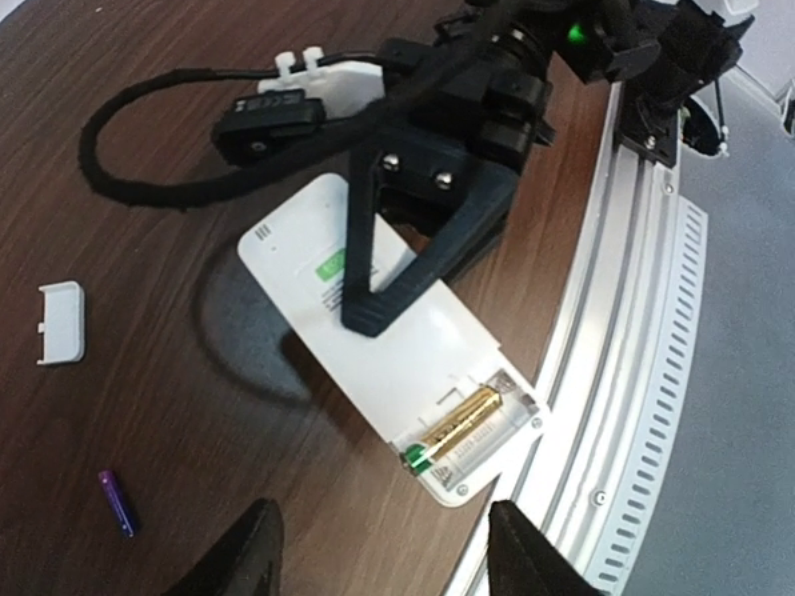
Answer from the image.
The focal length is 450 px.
lateral correction for the slim dark purple battery at (108, 482) (inches; positive means right) = -6.6
the slim dark purple battery at (108, 482) camera range (inches) = 8.9
